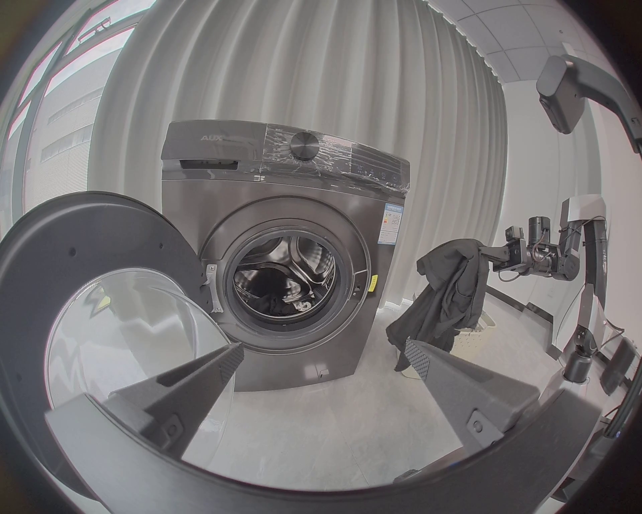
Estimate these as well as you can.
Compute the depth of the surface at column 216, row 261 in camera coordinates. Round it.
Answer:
Approximately 35 centimetres
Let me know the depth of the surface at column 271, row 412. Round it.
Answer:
Approximately 47 centimetres
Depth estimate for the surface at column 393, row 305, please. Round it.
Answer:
Approximately 125 centimetres
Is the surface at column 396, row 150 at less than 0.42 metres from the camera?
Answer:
No
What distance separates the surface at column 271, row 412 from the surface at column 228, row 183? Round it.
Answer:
Approximately 71 centimetres
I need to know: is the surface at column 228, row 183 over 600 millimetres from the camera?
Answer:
No
